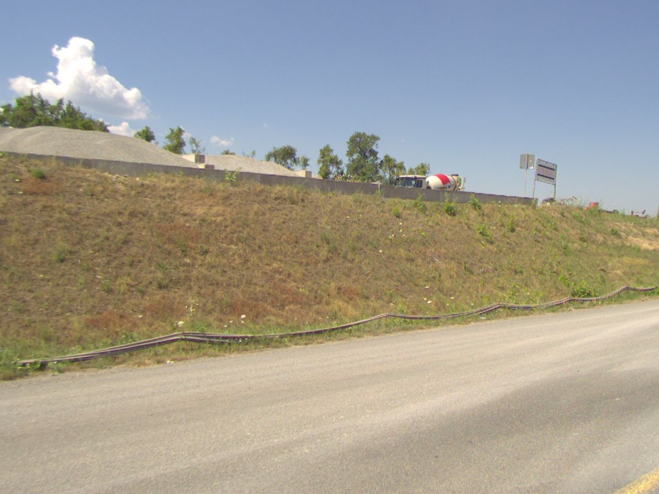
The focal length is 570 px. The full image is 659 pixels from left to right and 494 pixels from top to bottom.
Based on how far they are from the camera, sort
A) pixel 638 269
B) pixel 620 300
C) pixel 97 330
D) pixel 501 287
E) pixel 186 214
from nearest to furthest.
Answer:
pixel 97 330 < pixel 186 214 < pixel 620 300 < pixel 501 287 < pixel 638 269

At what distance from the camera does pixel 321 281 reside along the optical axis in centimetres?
1416

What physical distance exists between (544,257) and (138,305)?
16.0m

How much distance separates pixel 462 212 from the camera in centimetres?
2258

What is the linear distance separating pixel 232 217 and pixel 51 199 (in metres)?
4.30

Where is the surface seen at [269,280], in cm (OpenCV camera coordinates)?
(-139, 77, 1349)

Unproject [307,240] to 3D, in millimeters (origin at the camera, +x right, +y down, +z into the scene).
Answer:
(-589, -168, 15910)

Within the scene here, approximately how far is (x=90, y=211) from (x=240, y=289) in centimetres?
391

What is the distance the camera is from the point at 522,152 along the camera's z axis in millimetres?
29330

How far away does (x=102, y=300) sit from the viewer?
36.0 ft

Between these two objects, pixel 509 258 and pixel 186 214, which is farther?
pixel 509 258

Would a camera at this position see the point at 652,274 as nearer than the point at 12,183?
No

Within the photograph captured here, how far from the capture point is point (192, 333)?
8.67m

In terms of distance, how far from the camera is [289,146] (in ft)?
254

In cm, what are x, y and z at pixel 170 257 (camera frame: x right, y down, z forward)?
(-353, 23, 1288)

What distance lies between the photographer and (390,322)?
1112 centimetres

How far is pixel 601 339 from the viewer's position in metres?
8.95

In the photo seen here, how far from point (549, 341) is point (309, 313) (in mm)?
5495

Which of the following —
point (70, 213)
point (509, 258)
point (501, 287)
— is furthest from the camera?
point (509, 258)

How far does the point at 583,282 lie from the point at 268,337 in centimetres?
1370

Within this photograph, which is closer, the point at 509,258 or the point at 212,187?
the point at 212,187

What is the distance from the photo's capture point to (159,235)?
13.5 meters

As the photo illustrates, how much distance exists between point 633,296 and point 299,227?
35.0 feet
